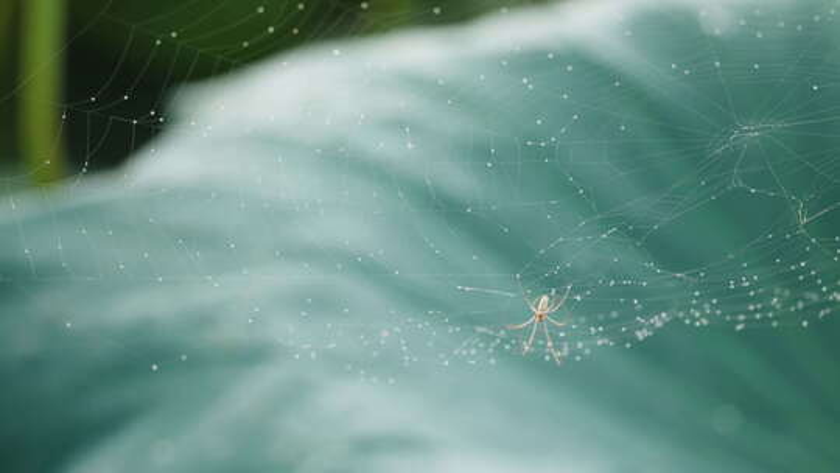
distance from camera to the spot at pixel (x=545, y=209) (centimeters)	39.2
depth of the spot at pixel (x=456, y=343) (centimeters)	37.7
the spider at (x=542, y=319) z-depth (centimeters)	38.4
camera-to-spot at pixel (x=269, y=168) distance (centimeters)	39.9
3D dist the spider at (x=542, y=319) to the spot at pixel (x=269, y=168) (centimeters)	7.7
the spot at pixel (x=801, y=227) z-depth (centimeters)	38.5
